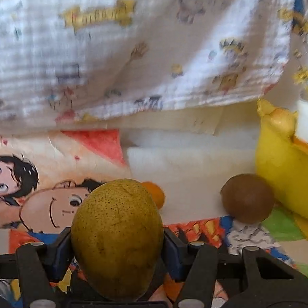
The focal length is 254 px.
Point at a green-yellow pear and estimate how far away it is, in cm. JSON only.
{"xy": [116, 237], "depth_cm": 10.7}
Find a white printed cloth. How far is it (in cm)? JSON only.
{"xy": [64, 34], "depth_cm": 20.7}
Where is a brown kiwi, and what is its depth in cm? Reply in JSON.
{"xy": [247, 197], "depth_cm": 24.0}
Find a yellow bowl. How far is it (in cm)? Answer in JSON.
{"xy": [297, 182], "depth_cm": 24.1}
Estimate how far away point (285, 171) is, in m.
0.254
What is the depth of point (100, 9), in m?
0.199
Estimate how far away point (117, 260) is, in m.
0.105
